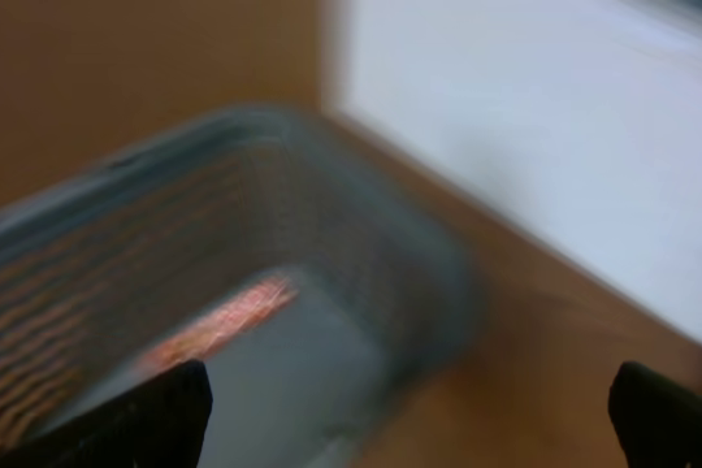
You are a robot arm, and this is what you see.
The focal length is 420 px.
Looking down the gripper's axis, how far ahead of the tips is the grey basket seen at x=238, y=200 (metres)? 0.360 m
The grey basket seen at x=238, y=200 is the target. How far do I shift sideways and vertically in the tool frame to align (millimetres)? 185 mm to the left and 98 mm down
